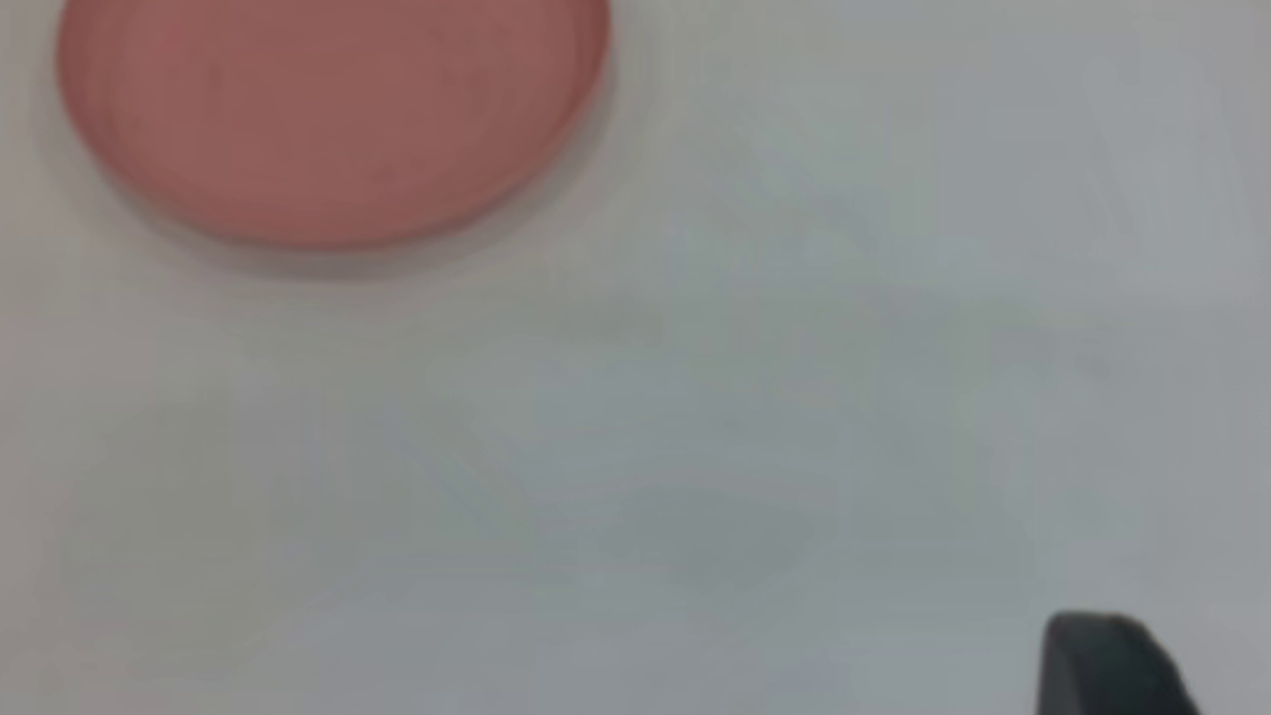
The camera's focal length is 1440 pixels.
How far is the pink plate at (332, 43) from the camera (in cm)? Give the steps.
Actual size ≈ 20.4 cm
Edges: (60, 61), (608, 24)
Size in pixels = √((608 - 60)² + (61 - 24)²) = 549 px
Depth = focal length · actual size / size in pixels = 1440 · 20.4 / 549 = 53.5 cm
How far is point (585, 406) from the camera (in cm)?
48.4
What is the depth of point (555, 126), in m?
0.54
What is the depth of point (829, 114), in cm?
55.2
